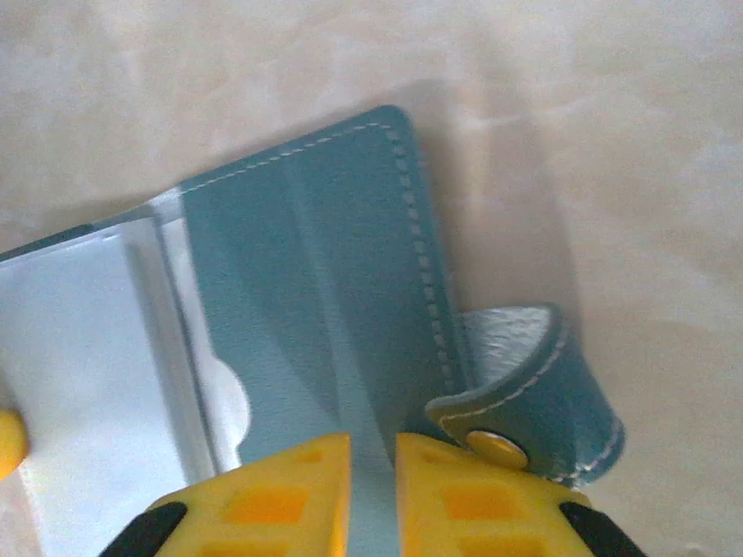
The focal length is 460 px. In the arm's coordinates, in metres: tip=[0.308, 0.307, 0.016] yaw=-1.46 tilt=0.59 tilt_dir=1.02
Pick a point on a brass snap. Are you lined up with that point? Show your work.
Brass snap: at (497, 449)
Spot straight below the gripper: (374, 455)
Error right in the image ≈ 0.026 m
Error up in the image ≈ 0.009 m
Image right, in the arm's axes = (cos(yaw), sin(yaw)) = (cos(-1.46), sin(-1.46)) = (0.111, -0.994)
Image up, in the arm's axes = (-sin(yaw), cos(yaw)) = (0.994, 0.111)
Move = error right · image right + error up · image up = 0.026 · (0.111, -0.994) + 0.009 · (0.994, 0.111) = (0.012, -0.025) m
Goal = tip + move = (0.308, 0.307) + (0.012, -0.025) = (0.320, 0.282) m
Length of the move = √(0.012² + (-0.025)²) = 0.028 m
Lined up (within 0.02 m)? 0.028 ≥ 0.02, so no
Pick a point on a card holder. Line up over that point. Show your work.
Card holder: at (326, 267)
Spot straight below the gripper: (374, 455)
Error right in the image ≈ -0.009 m
Error up in the image ≈ 0.039 m
Image right, in the arm's axes = (cos(yaw), sin(yaw)) = (cos(-1.46), sin(-1.46)) = (0.111, -0.994)
Image up, in the arm's axes = (-sin(yaw), cos(yaw)) = (0.994, 0.111)
Move = error right · image right + error up · image up = -0.009 · (0.111, -0.994) + 0.039 · (0.994, 0.111) = (0.038, 0.013) m
Goal = tip + move = (0.308, 0.307) + (0.038, 0.013) = (0.346, 0.320) m
Length of the move = √(0.038² + 0.013²) = 0.040 m
Lined up already (within 0.02 m)? 0.040 ≥ 0.02, so no
